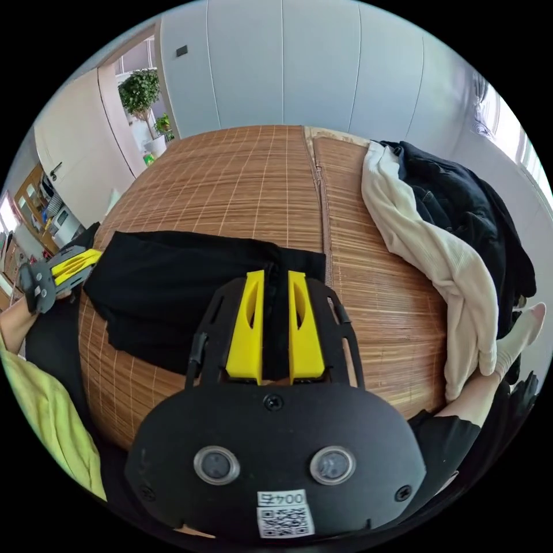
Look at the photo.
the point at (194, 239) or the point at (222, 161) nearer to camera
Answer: The point at (194, 239)
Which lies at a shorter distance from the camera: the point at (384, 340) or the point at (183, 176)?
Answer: The point at (384, 340)
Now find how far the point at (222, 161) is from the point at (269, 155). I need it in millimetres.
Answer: 168 mm
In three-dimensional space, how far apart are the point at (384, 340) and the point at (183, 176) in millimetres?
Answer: 698 mm
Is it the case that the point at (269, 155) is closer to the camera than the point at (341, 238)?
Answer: Nope
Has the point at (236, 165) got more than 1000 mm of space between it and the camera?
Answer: Nope
